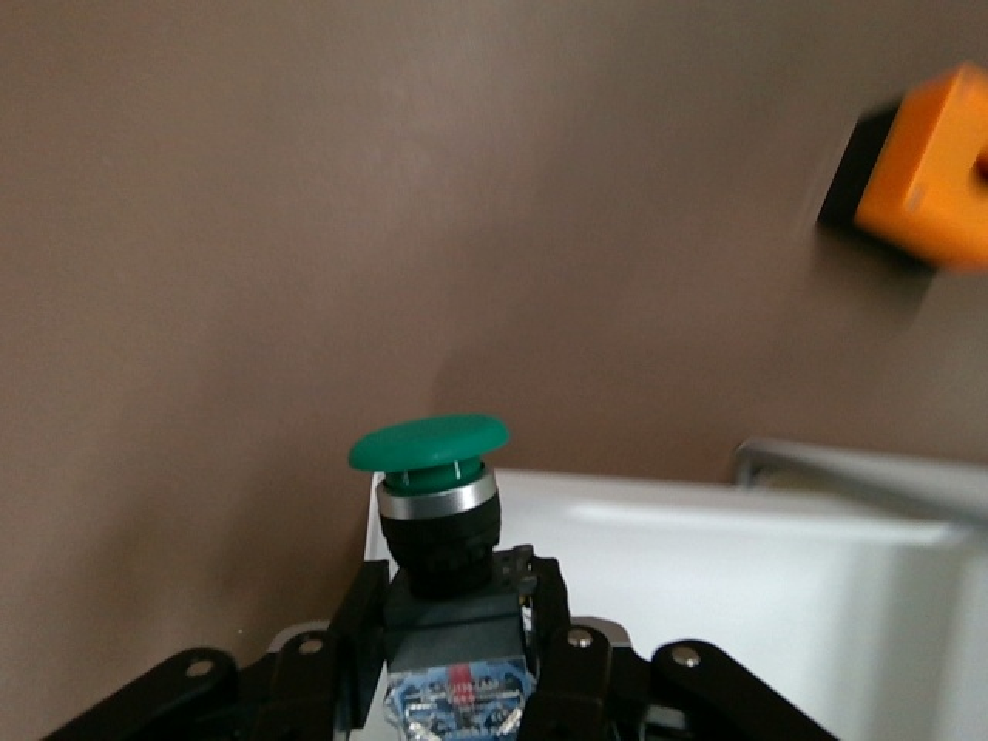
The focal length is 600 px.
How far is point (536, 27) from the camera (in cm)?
31.7
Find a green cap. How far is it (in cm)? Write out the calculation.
Pixel: (428, 445)
Endpoints: (351, 465), (500, 447)
Size in pixels = √((500 − 351)² + (465 − 447)²) = 150 px
Real size ≈ 3.6 cm
Depth = focal length × real size ÷ size in pixels = 600 × 3.6 ÷ 150 = 14.4 cm
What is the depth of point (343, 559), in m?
0.328
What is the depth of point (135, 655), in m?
0.315
